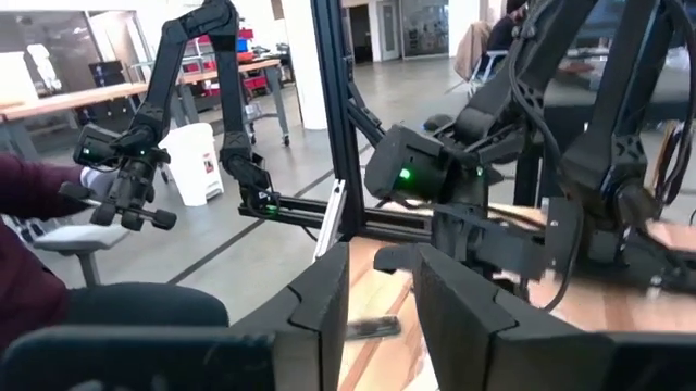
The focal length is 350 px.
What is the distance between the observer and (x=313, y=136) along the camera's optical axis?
4420mm

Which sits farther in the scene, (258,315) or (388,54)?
(388,54)

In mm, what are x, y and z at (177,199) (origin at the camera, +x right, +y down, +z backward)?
(-1525, 19, -3140)

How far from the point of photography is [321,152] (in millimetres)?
3790

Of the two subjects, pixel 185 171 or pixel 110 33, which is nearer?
pixel 185 171

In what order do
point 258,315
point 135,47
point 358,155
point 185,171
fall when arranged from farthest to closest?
1. point 135,47
2. point 185,171
3. point 358,155
4. point 258,315

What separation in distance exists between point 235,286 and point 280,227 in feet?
2.025

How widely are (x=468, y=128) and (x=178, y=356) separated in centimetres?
36.3

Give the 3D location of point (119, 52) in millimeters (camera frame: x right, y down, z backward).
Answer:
(-2995, -1890, -4561)

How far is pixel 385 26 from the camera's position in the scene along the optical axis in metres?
5.381

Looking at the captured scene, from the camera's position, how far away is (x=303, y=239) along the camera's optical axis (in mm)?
2243

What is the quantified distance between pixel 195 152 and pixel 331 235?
255.7 centimetres

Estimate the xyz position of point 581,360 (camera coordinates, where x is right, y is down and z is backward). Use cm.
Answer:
(2.6, 1.8, -3.9)

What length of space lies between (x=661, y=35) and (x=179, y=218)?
2911 mm

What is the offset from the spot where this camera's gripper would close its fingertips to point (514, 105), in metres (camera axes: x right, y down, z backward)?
(0.147, -0.105, -0.222)

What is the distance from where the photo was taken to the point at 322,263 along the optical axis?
0.088 m

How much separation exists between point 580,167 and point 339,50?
344 millimetres

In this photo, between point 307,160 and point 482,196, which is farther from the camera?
point 307,160

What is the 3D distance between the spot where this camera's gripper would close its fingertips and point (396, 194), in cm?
24.0

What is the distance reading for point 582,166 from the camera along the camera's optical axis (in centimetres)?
40.4

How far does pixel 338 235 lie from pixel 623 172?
406mm

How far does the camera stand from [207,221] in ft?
8.669

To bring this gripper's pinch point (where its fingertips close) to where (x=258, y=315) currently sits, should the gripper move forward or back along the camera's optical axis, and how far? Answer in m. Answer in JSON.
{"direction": "back", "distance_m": 0.046}

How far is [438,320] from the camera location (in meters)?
0.081

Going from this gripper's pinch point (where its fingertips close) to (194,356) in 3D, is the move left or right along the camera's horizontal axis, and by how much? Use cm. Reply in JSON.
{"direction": "left", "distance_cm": 2.6}

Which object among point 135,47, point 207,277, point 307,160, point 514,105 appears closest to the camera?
point 514,105

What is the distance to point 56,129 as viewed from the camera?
315.3 centimetres
